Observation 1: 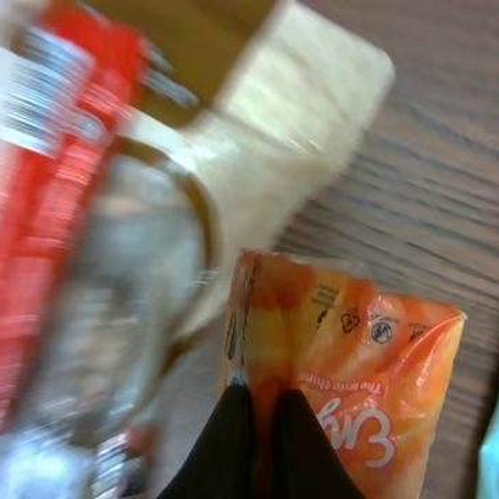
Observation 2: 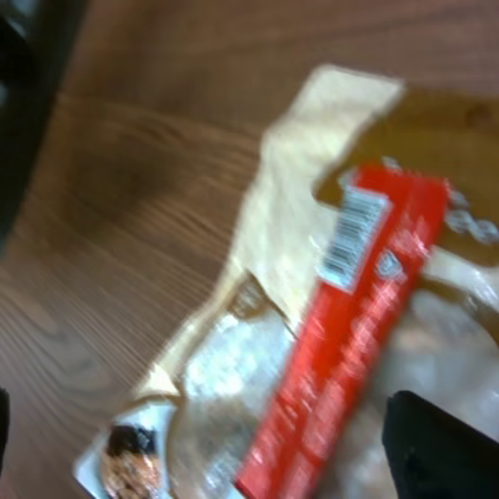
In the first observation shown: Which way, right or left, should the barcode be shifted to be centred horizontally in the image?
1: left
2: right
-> 2
